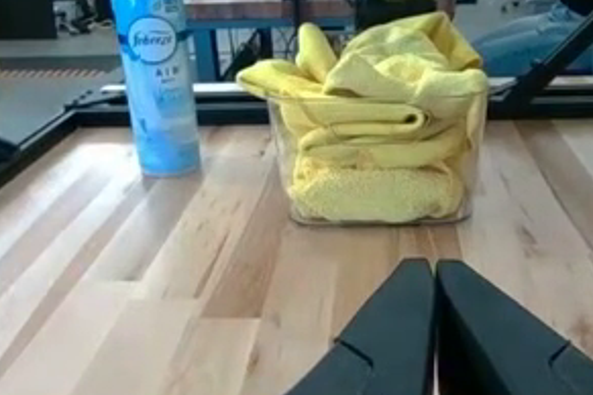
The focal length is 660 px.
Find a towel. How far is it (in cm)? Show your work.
Location: (380, 104)
Edges: (281, 130), (483, 111)
Size in the image = √((483 − 281)² + (130 − 111)²) = 203 px
True size ≈ 15.4 cm
Distance from the camera = focal length × true size / size in the image = 660 × 15.4 / 203 = 50.1 cm
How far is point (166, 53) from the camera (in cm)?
58.2
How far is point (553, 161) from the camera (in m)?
0.640
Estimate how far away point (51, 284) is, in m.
0.453
